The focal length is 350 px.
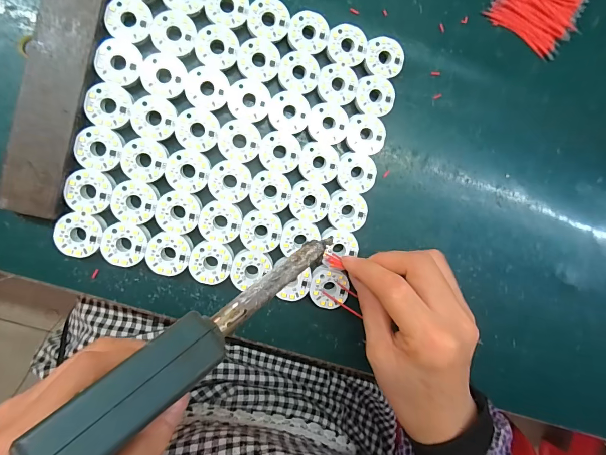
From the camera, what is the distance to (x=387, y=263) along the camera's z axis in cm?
24.3

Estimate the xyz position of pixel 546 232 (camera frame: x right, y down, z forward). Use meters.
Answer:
(0.214, 0.004, 0.306)

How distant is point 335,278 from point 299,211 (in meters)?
0.060

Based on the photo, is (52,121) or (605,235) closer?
(52,121)

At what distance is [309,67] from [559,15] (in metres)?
0.218

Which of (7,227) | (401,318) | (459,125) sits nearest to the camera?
(401,318)

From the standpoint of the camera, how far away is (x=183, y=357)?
0.513 ft

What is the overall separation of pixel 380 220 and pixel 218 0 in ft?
0.671

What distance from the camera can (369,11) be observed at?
0.911 feet

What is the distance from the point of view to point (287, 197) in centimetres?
26.7

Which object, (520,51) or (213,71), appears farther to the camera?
(520,51)

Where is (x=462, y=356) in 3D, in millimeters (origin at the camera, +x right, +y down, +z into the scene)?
(95, 77, 208)

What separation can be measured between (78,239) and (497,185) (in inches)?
13.14

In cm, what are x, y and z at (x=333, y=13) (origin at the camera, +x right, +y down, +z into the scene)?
(2.4, -16.7, 27.4)

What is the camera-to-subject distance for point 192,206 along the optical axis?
25.8 cm

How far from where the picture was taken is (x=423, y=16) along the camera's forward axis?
0.939 feet

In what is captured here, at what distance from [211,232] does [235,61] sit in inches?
4.98

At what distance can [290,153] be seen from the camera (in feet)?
0.873

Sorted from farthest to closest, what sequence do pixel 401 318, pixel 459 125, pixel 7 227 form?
1. pixel 459 125
2. pixel 7 227
3. pixel 401 318

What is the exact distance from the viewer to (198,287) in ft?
0.882

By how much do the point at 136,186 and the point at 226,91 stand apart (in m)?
0.095

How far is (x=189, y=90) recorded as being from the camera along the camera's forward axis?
254 mm

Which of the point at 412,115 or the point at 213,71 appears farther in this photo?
the point at 412,115
